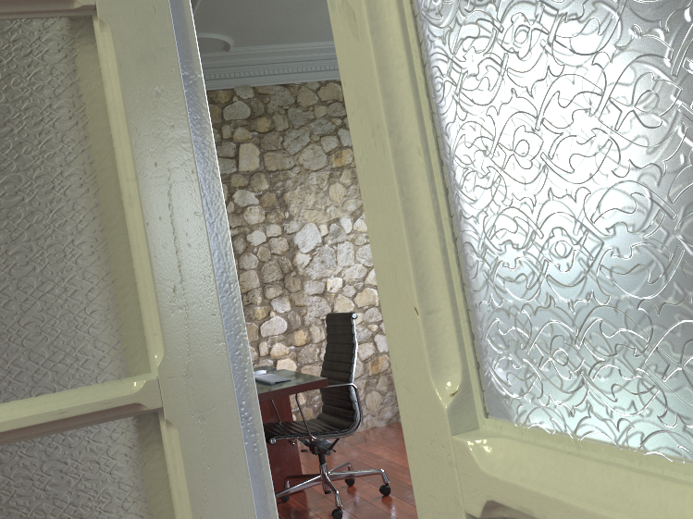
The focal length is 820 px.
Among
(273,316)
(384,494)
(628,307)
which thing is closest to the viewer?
(628,307)

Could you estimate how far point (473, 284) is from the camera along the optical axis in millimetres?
330

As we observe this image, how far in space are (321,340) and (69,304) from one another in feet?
18.2

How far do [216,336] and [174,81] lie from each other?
280mm

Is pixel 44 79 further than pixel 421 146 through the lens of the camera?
Yes

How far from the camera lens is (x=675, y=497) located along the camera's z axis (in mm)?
228

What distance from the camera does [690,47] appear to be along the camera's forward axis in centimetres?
20

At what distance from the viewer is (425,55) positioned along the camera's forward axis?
337 millimetres

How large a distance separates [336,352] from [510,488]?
4410 millimetres

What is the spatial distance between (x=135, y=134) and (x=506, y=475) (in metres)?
0.67

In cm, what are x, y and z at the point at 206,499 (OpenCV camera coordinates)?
(-15, 25, 87)

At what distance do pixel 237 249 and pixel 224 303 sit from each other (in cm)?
534

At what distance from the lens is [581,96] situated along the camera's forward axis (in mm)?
246

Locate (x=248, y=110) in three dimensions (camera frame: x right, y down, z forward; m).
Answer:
(-0.76, -1.15, 6.31)

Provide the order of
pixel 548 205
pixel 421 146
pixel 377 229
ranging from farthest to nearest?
1. pixel 377 229
2. pixel 421 146
3. pixel 548 205

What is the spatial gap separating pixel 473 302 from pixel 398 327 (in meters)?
0.05

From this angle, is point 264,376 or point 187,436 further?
point 264,376

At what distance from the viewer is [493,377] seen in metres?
0.33

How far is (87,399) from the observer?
0.85m

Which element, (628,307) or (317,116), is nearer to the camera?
(628,307)

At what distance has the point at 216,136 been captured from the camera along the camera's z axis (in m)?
6.21

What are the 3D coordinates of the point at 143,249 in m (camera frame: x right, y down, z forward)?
(-0.21, -0.01, 0.87)

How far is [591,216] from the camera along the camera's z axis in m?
0.25
